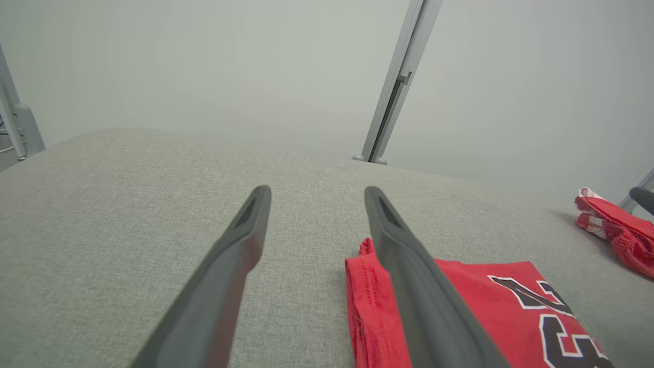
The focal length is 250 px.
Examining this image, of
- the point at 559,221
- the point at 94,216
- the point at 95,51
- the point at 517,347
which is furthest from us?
the point at 95,51

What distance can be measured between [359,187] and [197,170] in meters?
0.23

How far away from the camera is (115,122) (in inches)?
27.36

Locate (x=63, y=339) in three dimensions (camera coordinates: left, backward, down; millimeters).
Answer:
(173, -152, 108)

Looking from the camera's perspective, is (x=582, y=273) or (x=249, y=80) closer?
(x=582, y=273)

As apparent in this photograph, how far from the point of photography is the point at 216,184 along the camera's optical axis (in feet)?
1.05

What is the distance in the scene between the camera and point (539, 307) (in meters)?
0.20

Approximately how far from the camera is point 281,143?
751mm

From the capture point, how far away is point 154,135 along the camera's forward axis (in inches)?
16.87

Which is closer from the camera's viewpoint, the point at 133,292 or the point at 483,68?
the point at 133,292

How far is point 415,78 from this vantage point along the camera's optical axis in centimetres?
67.9

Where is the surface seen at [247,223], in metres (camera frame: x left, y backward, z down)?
(0.026, -0.083, 0.016)

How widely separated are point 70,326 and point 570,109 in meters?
1.12

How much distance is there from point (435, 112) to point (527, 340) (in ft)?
2.14

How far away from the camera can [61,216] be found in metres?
0.23

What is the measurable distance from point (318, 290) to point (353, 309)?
0.04 metres

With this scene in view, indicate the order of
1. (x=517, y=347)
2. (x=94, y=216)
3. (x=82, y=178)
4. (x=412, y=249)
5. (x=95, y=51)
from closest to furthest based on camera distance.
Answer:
(x=412, y=249), (x=517, y=347), (x=94, y=216), (x=82, y=178), (x=95, y=51)

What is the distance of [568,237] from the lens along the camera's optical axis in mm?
378

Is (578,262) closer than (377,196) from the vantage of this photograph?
No

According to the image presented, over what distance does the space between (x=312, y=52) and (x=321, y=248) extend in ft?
1.75

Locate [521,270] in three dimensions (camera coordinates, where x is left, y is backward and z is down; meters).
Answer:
(-0.206, -0.255, 0.100)

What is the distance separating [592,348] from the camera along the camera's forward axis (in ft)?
0.58

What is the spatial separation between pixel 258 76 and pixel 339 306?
1.983ft
